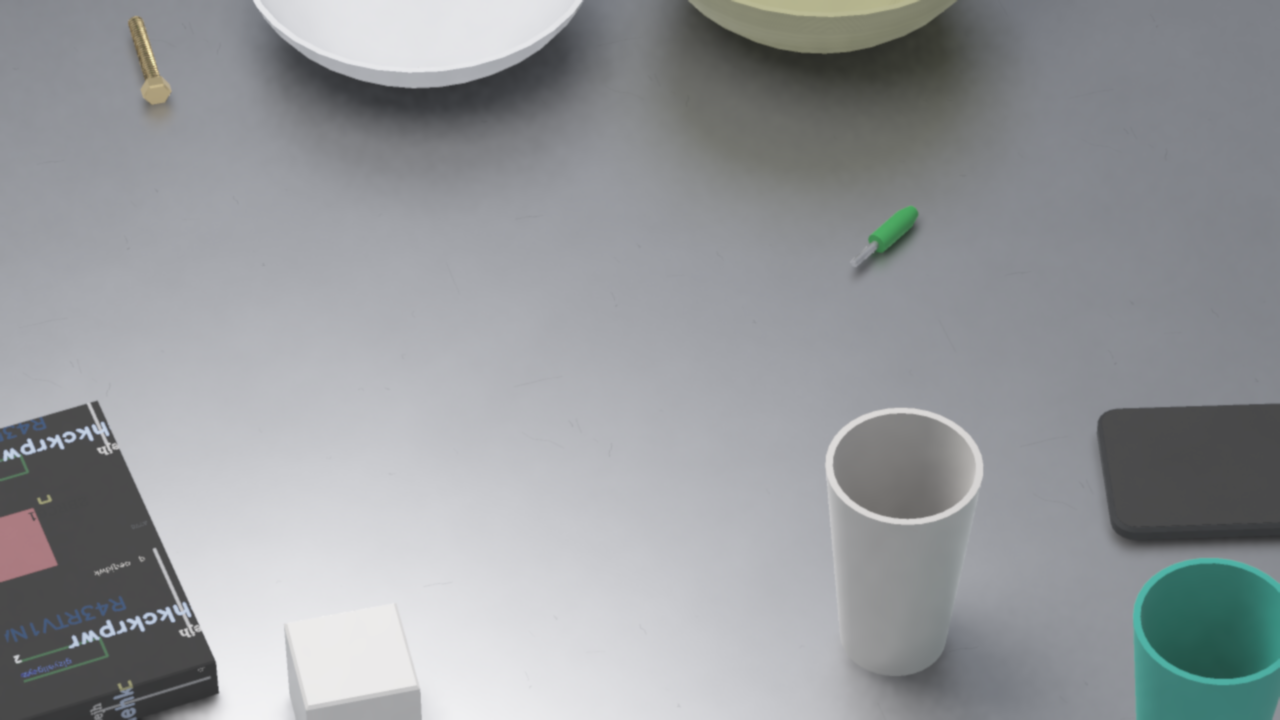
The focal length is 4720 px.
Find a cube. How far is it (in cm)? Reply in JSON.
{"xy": [352, 667], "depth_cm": 200.2}
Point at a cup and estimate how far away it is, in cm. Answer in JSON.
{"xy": [899, 533], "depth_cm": 198.2}
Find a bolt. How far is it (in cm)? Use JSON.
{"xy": [148, 64], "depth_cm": 231.8}
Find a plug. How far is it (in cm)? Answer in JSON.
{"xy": [888, 233], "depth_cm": 224.0}
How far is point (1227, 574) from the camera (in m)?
1.975
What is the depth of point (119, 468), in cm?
211.6
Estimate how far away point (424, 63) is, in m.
2.328
